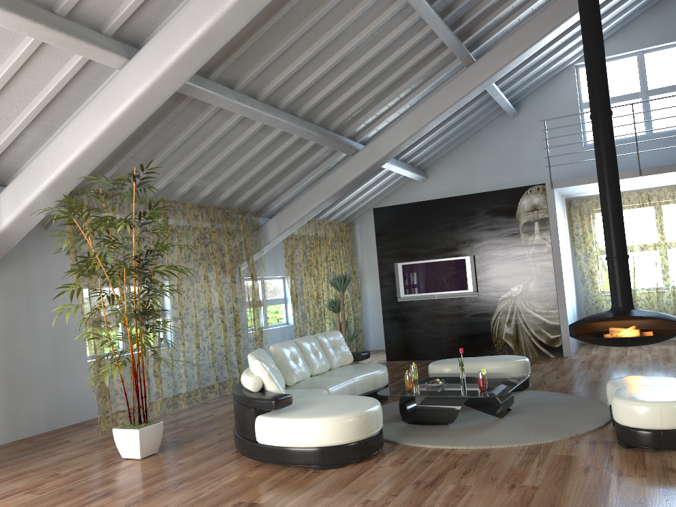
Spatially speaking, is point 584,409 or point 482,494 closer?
point 482,494

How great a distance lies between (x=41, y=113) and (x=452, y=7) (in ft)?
15.0

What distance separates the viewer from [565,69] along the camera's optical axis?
10547 millimetres

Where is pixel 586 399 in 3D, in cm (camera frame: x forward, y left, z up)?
(584, -241, -142)

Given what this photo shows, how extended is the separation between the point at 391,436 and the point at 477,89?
16.3 ft

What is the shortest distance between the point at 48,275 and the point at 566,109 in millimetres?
8606

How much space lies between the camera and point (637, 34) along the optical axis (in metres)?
10.0

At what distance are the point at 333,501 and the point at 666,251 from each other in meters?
13.1

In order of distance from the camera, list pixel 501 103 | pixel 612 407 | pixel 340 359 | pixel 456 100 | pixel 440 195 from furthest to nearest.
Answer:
1. pixel 440 195
2. pixel 501 103
3. pixel 456 100
4. pixel 340 359
5. pixel 612 407

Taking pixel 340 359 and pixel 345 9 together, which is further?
pixel 340 359

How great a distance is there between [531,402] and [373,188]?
6004 mm

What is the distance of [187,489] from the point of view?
418 cm

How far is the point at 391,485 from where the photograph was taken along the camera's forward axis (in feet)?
12.8

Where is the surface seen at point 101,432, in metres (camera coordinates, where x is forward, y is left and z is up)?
(8.76, 3.41, -2.58)

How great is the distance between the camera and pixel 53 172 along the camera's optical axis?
5.17m

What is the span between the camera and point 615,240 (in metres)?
6.67

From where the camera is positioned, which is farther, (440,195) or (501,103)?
(440,195)

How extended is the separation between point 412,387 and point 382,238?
16.3ft

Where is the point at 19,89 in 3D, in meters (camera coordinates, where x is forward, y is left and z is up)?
(4.90, 2.57, 1.32)

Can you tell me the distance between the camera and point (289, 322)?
11.5 meters

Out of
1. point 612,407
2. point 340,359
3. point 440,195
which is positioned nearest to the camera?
point 612,407

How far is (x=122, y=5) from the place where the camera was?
4628 millimetres

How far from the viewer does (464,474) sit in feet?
13.1
